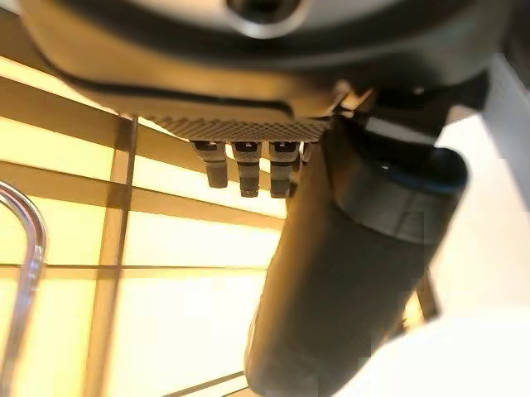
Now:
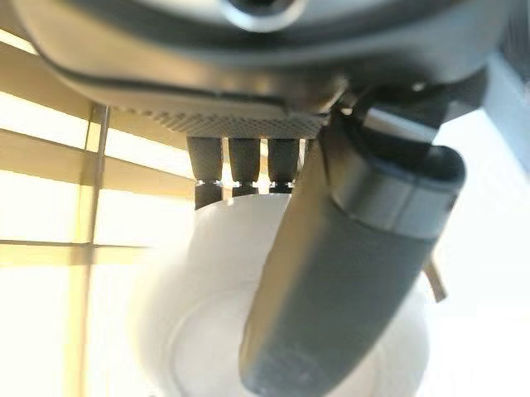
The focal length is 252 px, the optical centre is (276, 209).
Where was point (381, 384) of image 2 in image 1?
out of view
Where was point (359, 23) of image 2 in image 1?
on the gripper
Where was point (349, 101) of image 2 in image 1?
on the gripper
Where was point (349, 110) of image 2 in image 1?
on the gripper
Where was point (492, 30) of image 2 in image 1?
on the gripper
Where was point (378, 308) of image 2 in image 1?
on the gripper
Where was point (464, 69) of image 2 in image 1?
on the gripper
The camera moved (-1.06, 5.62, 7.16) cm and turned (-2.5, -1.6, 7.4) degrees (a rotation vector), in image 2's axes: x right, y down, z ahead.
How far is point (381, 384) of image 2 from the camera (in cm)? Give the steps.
Match in image 1: out of view, so can't triangulate
Depth ≈ 12.5 cm
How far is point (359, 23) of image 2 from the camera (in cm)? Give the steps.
Match in image 1: it moves with the camera, so can't triangulate
Depth ≈ 4.2 cm
